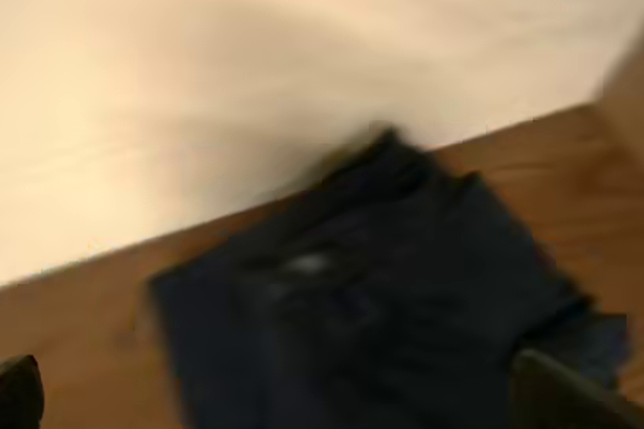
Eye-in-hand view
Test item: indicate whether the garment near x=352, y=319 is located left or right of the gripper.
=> Right
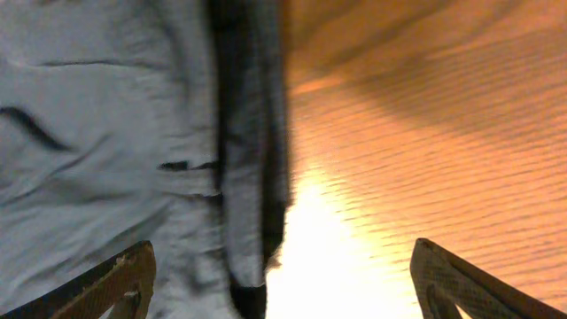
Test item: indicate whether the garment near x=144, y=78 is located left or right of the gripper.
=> Left
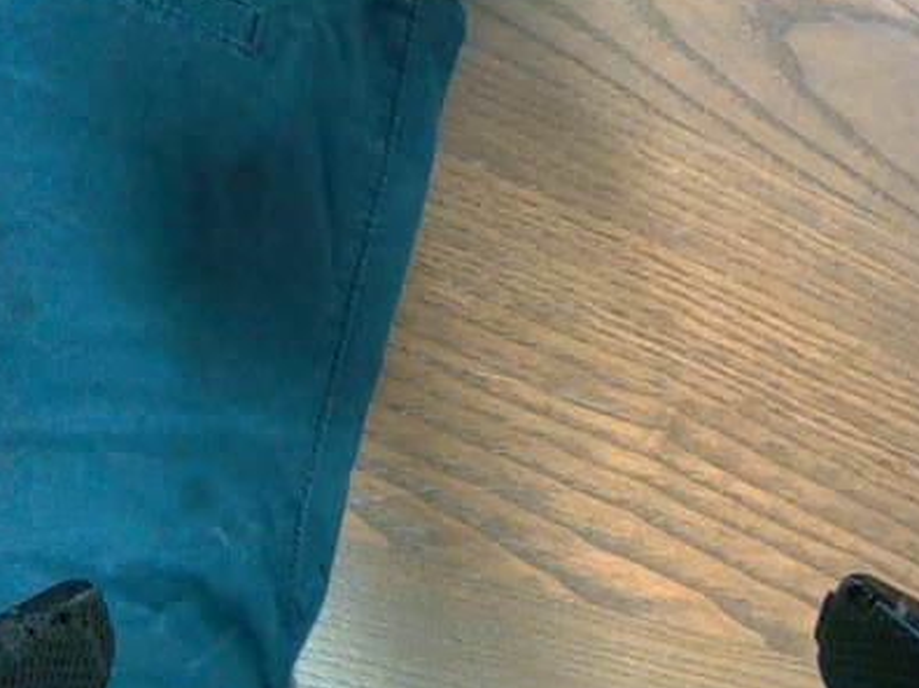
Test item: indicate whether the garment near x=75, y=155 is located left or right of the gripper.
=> Left
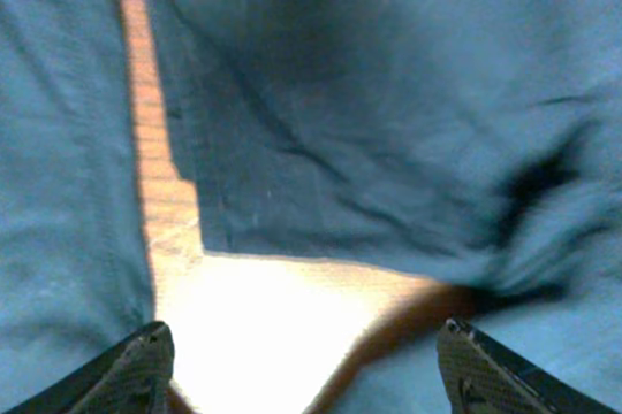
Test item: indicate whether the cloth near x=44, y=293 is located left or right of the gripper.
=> Left
